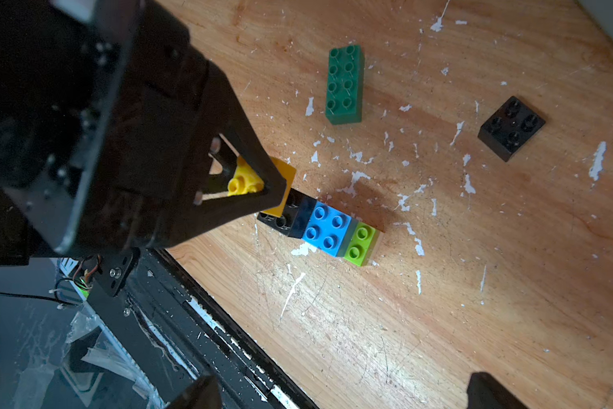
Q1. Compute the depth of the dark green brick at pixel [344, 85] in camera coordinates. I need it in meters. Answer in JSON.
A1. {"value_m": 0.26}

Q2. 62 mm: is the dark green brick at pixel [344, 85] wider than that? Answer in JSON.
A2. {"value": false}

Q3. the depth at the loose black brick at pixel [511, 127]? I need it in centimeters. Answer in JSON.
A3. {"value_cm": 21}

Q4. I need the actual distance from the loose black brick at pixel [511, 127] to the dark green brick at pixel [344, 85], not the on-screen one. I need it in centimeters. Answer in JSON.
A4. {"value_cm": 15}

